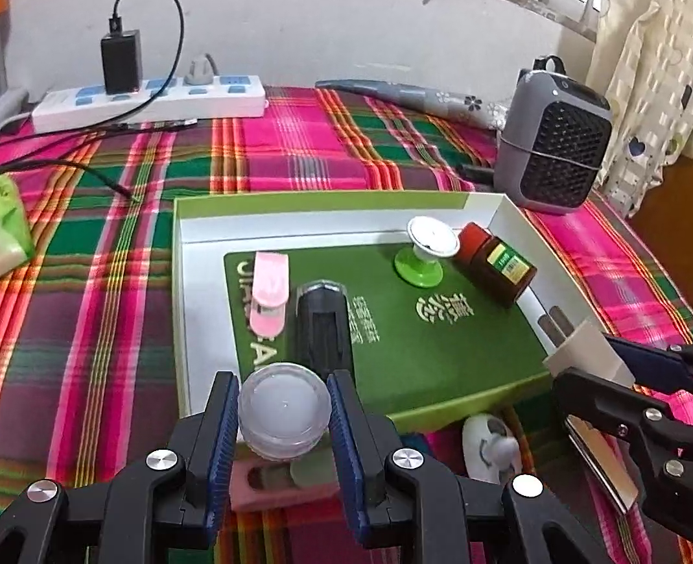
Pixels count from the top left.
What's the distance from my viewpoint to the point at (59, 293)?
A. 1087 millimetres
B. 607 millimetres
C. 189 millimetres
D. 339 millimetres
C

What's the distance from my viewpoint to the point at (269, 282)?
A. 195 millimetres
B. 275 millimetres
A

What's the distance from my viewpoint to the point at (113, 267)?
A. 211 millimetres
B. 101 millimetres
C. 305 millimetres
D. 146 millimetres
A

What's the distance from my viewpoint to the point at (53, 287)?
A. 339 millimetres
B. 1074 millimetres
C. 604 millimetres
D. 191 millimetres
D

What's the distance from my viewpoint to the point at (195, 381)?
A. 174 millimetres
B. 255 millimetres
A

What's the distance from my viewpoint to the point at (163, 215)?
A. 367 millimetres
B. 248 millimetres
B

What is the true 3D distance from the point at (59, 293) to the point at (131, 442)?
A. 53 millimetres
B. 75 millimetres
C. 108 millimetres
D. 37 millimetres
C

